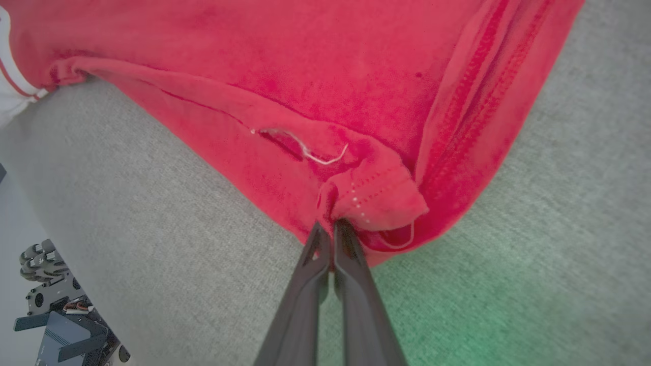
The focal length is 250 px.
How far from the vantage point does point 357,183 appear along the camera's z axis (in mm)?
88

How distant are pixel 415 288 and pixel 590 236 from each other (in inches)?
2.46

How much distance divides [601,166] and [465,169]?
0.048 meters

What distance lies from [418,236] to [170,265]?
0.395ft

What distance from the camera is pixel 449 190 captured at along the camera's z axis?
0.295ft

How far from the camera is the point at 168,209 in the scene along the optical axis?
12.7cm

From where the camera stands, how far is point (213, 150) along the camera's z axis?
12.0cm

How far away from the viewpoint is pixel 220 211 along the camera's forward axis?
11.8 centimetres

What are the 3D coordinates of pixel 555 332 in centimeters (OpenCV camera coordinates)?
(7.9, 5.1, 8.2)

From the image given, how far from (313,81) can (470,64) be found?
2.39 inches

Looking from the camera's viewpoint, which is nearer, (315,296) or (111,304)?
(315,296)

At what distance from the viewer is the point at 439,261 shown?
0.093m

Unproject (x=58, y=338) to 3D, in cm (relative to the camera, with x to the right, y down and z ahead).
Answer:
(-45.6, 26.7, 40.1)

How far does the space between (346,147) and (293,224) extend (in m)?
0.039

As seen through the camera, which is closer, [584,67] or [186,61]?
[584,67]

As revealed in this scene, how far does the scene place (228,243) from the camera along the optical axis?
0.381ft

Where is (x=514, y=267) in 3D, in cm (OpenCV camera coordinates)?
(6.7, 3.0, 8.7)

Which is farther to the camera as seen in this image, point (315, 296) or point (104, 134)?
point (104, 134)

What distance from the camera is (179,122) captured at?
0.415ft

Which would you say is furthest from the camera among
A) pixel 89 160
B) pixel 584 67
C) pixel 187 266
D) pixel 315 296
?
pixel 89 160

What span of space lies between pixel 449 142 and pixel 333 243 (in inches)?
2.19

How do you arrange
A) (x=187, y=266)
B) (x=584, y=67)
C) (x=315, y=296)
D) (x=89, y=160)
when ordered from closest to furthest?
(x=315, y=296) < (x=584, y=67) < (x=187, y=266) < (x=89, y=160)

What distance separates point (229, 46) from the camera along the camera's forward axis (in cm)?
12.0
